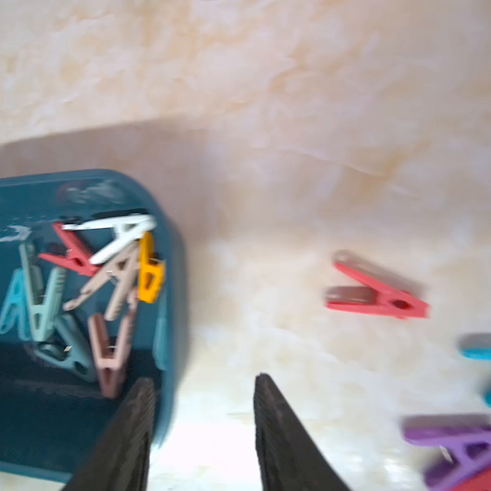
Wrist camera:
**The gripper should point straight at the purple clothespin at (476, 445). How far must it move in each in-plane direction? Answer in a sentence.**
6.3 in to the right and 3.4 in down should do it.

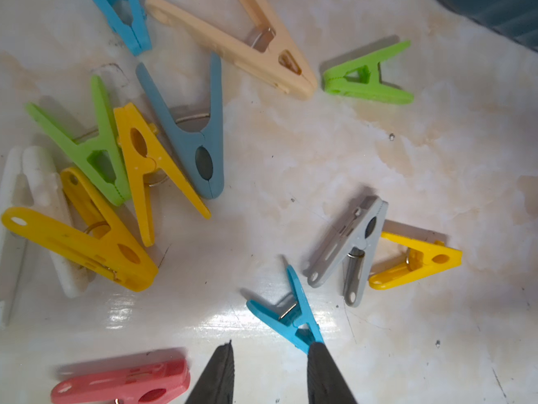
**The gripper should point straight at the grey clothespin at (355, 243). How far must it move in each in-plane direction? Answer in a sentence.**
1.8 in to the right and 0.4 in up should do it.

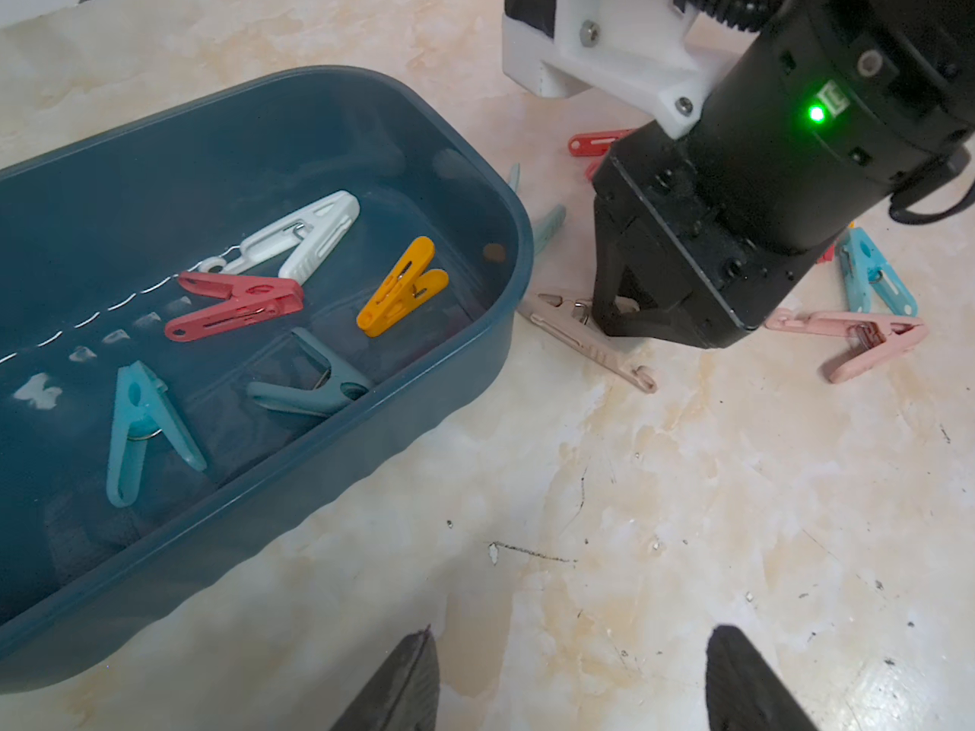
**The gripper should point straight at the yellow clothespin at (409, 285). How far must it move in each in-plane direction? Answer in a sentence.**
2.7 in to the left and 0.7 in up should do it.

